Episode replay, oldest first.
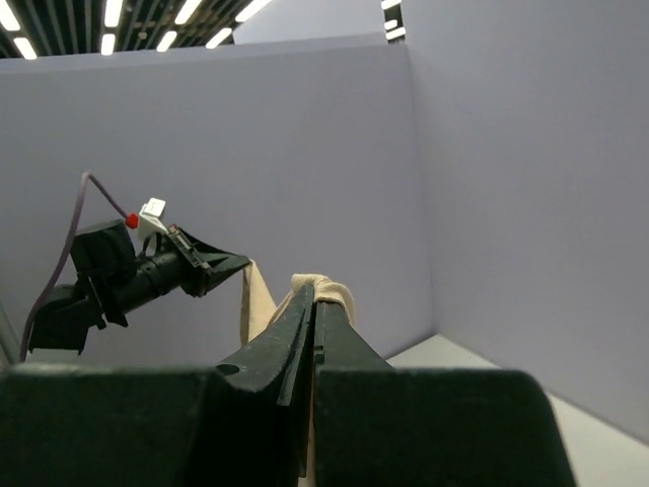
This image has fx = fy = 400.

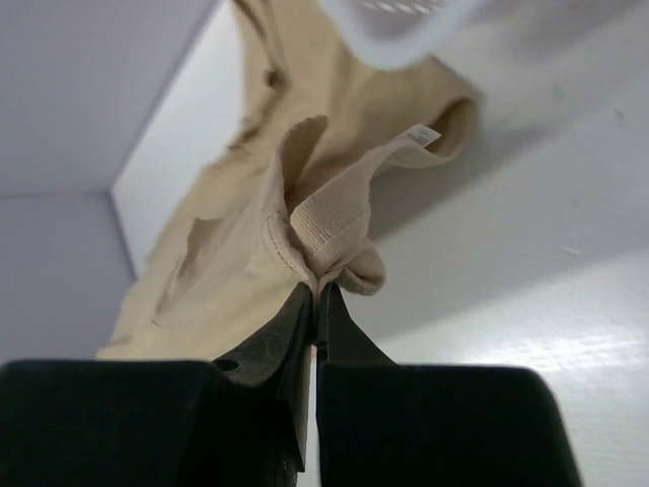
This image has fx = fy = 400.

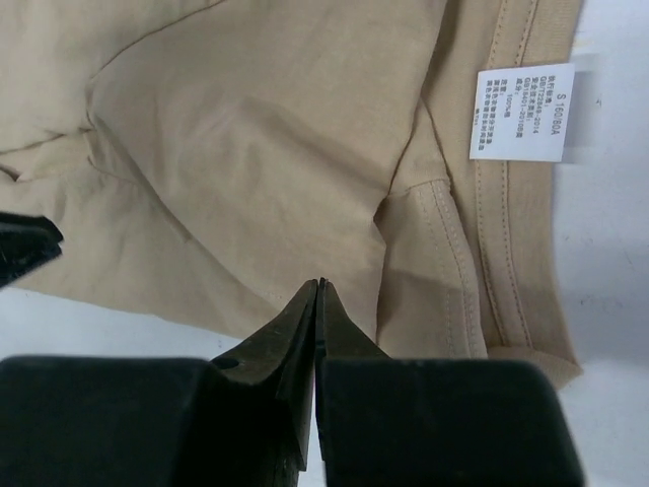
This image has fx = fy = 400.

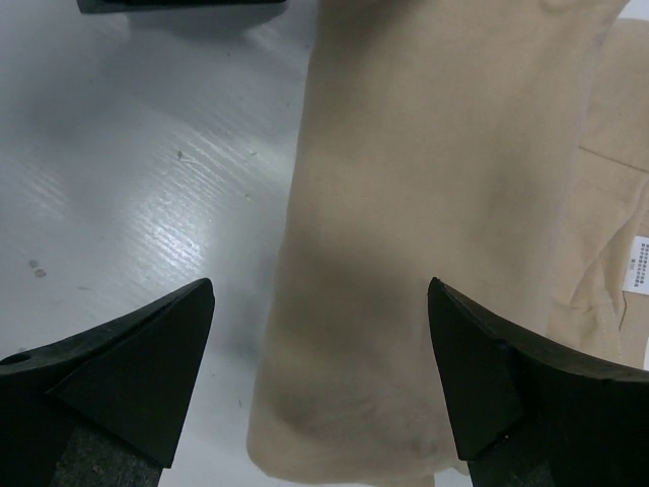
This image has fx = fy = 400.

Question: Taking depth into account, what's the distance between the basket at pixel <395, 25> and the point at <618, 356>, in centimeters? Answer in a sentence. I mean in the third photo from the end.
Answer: The Euclidean distance from the basket at pixel <395, 25> to the point at <618, 356> measures 22.8 cm.

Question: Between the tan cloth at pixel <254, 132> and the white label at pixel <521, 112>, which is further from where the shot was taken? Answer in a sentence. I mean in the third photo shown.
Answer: Comparing the tan cloth at pixel <254, 132> and the white label at pixel <521, 112>, the more distant object is the tan cloth.

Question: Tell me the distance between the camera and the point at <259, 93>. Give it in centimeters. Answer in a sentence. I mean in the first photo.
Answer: The picture puts the point at <259, 93> at a depth of 87.2 cm.

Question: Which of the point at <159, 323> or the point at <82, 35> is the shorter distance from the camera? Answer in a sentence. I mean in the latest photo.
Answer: When the point at <159, 323> and the point at <82, 35> are compared by distance to the camera, the closer is the point at <159, 323>.

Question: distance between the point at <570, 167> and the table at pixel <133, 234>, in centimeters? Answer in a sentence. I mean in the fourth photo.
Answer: Going straight from the point at <570, 167> to the table at pixel <133, 234> covers 19.3 cm.

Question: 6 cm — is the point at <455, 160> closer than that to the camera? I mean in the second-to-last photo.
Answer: Nope.

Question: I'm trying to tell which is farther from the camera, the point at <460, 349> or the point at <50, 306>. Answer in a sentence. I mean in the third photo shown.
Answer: Measured from the camera, the farther of the point at <460, 349> and the point at <50, 306> is the point at <50, 306>.

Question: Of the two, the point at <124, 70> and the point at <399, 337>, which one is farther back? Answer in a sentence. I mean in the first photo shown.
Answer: Comparing how far the point at <124, 70> and the point at <399, 337> are from the camera, the farther is the point at <399, 337>.

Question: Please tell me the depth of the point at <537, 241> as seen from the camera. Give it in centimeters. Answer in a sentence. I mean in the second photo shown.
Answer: From the look of it, the point at <537, 241> is 25.6 cm from the camera.

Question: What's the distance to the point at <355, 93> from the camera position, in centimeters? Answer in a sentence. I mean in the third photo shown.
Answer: Measured from the camera, the point at <355, 93> is 16.2 cm away.

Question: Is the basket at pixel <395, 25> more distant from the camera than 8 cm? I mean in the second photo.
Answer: Yep.

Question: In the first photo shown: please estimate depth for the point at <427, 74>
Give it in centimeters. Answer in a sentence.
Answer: The scene depth at the point at <427, 74> is 100.3 cm.

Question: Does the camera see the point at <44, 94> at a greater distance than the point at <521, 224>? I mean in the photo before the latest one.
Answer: Yep.

